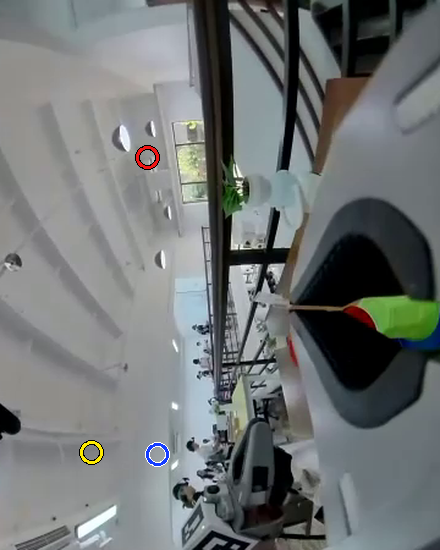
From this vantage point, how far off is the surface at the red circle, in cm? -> 509 centimeters.
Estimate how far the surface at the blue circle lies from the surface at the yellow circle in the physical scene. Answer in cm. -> 155 centimeters.
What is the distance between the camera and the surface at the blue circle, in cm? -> 288 centimeters.
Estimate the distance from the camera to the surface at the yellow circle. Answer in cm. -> 203 centimeters.
